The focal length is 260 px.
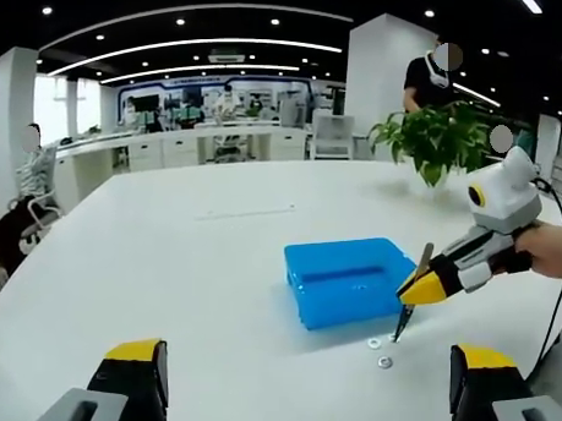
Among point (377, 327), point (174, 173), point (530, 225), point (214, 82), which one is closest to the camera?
point (530, 225)

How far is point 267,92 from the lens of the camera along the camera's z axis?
5.019 m

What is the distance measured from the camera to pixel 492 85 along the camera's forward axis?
314.0cm

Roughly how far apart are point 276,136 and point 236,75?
3.119 meters

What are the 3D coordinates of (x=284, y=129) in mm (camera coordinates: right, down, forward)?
(30, -968, 2968)

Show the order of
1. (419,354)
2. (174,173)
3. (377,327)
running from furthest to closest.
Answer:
(174,173), (377,327), (419,354)

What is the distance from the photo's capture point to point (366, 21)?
109.70 inches

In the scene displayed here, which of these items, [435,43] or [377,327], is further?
[435,43]

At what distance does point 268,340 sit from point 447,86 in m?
1.737

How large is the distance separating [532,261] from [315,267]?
29.5 centimetres

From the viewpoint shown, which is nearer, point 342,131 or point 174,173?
point 174,173

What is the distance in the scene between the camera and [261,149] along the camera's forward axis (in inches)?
125.40

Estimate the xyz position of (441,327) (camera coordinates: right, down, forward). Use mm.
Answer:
(206, 153, 264)

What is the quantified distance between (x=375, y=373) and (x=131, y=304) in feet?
1.065

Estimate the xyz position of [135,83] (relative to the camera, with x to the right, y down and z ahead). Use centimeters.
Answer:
(-355.0, -300.9, 490.6)

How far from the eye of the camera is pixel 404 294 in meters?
0.234

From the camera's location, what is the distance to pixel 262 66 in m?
4.835

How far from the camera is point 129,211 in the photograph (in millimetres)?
614

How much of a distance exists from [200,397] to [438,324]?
301 mm

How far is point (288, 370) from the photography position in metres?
0.229

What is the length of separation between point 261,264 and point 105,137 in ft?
15.052

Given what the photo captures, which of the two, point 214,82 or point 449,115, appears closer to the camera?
point 449,115

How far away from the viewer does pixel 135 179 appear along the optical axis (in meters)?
0.911
